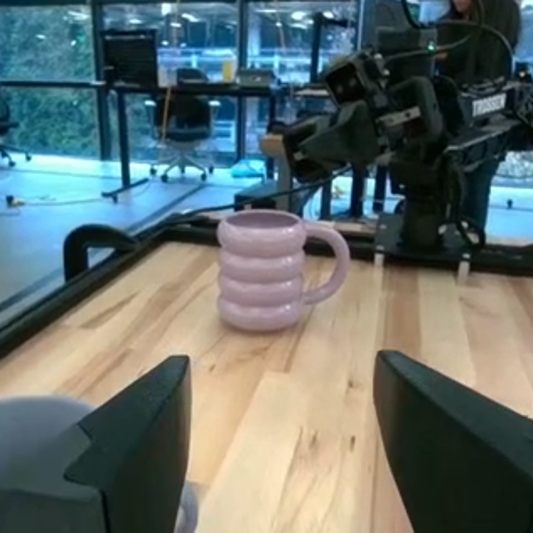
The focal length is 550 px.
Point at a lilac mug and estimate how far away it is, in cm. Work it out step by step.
Location: (263, 299)
Endpoints: (284, 213), (284, 326)
Span in pixels = 326 − 213 = 113 px
Real span ≈ 11.5 cm
Depth = focal length × real span ÷ span in pixels = 550 × 11.5 ÷ 113 = 56.0 cm
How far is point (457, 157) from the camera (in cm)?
67.2
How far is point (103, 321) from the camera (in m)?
0.561
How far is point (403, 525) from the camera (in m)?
0.316
